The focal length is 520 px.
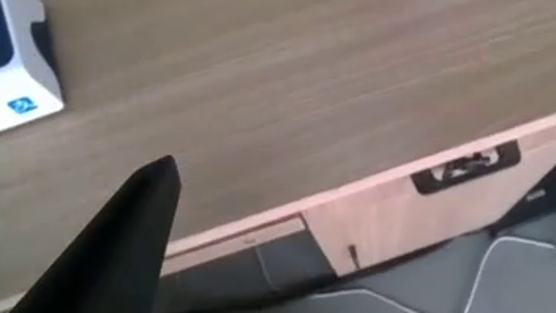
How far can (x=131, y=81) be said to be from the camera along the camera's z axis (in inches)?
17.99

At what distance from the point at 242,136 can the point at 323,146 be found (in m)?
0.066

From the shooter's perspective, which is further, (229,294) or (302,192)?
(229,294)

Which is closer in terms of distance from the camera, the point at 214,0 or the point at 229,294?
the point at 214,0

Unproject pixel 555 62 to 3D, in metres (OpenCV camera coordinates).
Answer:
(0.231, -0.079, 0.410)

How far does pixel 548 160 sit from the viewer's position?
0.615 meters

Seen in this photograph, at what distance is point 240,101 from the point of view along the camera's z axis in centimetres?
43.5

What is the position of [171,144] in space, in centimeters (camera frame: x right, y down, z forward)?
(-8.5, -0.9, 43.1)

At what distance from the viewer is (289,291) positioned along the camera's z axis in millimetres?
1062

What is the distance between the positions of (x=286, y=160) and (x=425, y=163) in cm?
11.2

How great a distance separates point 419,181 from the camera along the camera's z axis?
1.543 ft

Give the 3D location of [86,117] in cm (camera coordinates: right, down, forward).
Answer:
(-15.7, -3.1, 45.1)

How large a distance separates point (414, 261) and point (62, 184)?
0.864 meters

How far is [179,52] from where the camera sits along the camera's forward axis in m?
0.460

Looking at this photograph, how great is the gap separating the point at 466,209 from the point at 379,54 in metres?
0.413

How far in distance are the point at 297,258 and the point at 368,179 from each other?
27.82 inches

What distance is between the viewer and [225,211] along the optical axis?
1.329 ft

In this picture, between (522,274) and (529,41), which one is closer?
(529,41)

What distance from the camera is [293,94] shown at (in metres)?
0.432

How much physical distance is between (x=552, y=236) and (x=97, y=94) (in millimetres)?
1024

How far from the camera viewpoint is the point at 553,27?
42.0cm
